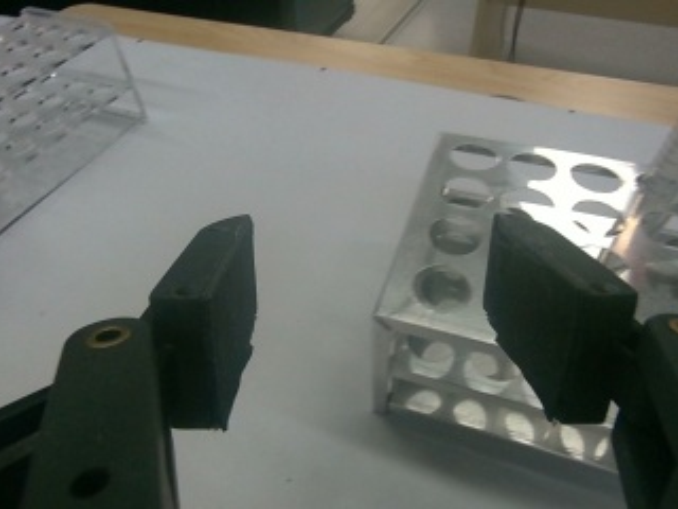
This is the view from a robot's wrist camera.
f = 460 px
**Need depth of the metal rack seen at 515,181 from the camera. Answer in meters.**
0.177m

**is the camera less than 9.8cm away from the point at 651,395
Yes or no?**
yes

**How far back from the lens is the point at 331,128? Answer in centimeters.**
33.6cm

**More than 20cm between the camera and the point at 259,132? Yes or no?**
yes

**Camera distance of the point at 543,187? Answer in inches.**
6.8in

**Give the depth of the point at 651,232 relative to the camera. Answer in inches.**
6.1in

